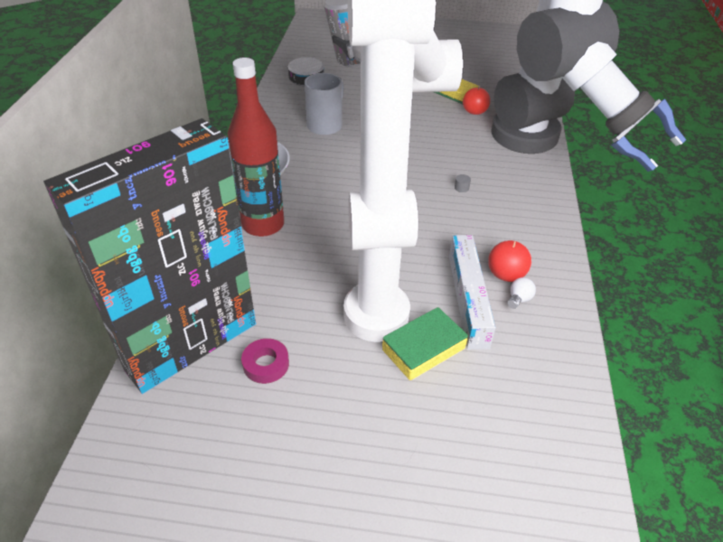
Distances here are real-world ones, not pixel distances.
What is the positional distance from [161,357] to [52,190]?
286mm

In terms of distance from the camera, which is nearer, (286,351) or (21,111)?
(286,351)

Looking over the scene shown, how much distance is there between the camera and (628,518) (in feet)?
2.393

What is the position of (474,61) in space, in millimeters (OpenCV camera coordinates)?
(287, -529, 1554)

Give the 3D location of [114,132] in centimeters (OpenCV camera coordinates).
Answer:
(-59.3, -33.3, 147.6)

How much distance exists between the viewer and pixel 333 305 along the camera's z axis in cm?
96.0

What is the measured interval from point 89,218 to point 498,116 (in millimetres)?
899

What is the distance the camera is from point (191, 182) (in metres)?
0.698

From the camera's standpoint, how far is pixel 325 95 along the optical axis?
1239mm

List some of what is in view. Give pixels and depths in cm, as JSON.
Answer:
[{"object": "box", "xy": [160, 248], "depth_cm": 72.0}, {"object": "sponge", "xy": [424, 342], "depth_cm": 87.2}]

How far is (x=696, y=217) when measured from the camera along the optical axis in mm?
2173

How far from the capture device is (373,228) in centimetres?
76.8

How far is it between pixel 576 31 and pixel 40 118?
984 mm

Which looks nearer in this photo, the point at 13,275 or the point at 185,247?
the point at 185,247

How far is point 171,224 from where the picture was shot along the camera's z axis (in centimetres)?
71.1

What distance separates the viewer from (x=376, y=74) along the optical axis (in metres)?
0.659

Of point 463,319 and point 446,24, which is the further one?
point 446,24

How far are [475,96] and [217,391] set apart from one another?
2.807 ft
